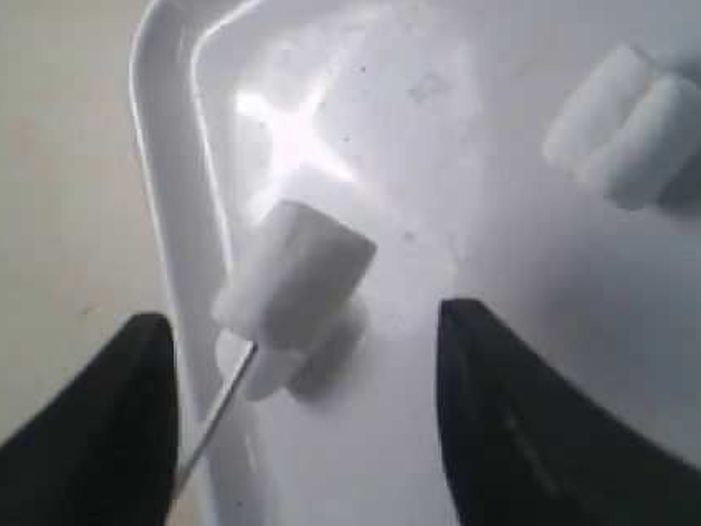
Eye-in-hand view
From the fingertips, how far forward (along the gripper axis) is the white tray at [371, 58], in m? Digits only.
0.09
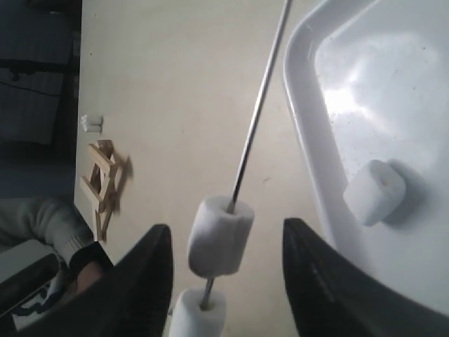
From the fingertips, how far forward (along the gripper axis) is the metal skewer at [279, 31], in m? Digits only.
0.15
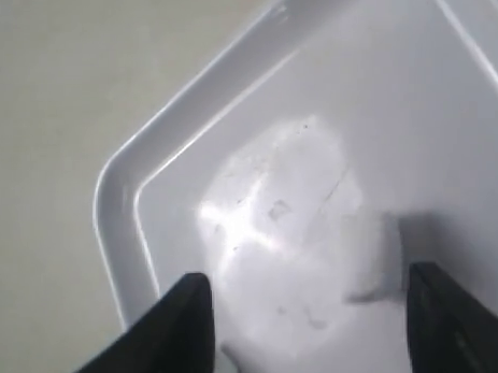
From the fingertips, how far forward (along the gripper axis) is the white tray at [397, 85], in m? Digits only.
0.06
